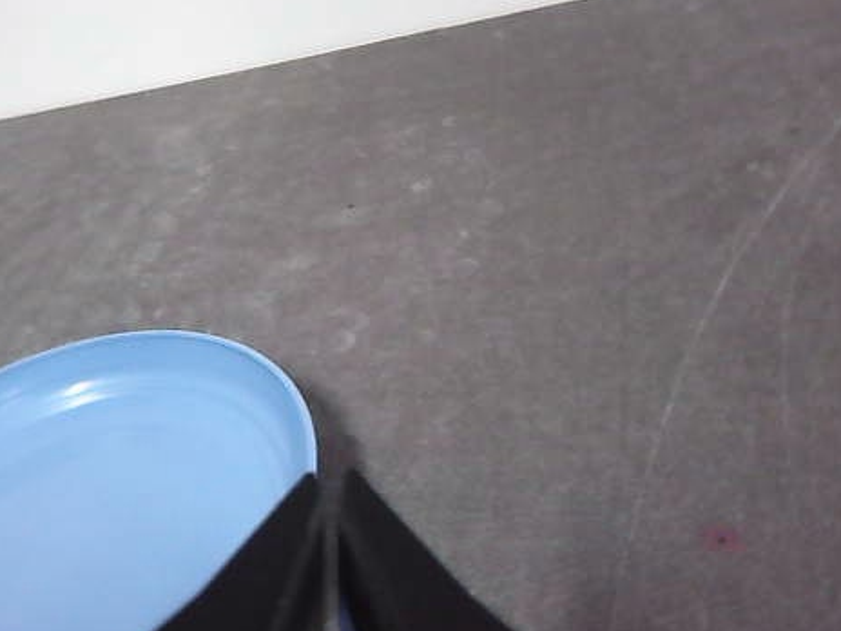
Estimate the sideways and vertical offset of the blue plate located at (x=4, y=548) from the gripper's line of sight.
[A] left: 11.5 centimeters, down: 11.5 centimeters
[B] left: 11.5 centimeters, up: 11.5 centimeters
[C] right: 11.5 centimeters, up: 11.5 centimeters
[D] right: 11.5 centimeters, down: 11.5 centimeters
A
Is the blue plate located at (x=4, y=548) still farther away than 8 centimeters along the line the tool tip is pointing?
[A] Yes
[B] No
A
